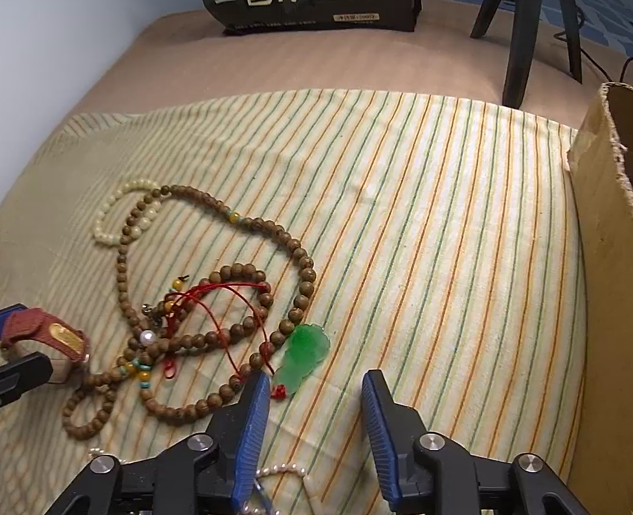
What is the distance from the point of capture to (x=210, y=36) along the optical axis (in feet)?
1.15

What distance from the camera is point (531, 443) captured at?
0.10 metres

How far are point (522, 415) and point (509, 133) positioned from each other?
16.4 cm

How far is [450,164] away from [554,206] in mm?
63

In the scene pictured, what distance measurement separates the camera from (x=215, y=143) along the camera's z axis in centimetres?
21.7

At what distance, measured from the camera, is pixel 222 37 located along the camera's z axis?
13.33 inches

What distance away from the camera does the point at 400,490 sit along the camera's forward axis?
0.06 meters

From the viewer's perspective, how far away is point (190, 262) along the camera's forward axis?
0.17 meters

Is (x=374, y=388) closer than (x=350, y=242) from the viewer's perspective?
Yes

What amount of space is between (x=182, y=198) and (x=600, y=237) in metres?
0.23

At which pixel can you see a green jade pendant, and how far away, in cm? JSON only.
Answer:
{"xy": [303, 353], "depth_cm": 13.5}

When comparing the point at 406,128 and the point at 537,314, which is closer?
the point at 537,314

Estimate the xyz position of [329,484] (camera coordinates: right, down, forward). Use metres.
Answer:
(0.005, 0.087, 0.107)

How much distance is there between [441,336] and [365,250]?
0.05 meters

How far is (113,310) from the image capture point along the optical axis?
16.8 centimetres

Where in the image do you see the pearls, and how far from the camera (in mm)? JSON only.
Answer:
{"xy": [284, 497], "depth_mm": 107}

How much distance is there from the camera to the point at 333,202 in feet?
0.56

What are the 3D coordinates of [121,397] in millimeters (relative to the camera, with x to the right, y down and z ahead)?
(-104, 70, 142)

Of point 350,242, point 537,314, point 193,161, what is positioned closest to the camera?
point 537,314
